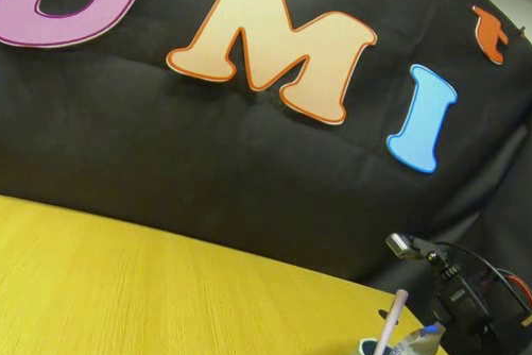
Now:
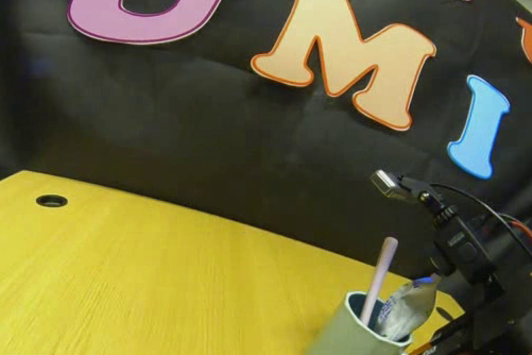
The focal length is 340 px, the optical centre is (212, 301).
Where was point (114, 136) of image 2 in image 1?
[27, 146]
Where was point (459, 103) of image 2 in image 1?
[400, 94]
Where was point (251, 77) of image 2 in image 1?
[168, 74]
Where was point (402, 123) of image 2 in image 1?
[336, 117]
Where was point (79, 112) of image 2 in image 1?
out of view
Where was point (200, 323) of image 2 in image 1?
[99, 347]
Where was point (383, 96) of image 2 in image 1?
[315, 88]
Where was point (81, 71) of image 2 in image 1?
out of view
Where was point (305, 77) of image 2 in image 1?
[226, 71]
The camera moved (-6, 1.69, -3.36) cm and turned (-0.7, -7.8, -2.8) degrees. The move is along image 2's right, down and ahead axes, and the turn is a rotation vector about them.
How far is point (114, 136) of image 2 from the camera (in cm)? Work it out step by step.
In image 1: (27, 146)
Lens distortion: too large to triangulate
Estimated depth ≈ 53.9 cm
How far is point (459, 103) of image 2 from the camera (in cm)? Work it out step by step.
In image 1: (400, 94)
Lens distortion: too large to triangulate
Estimated depth ≈ 47.1 cm
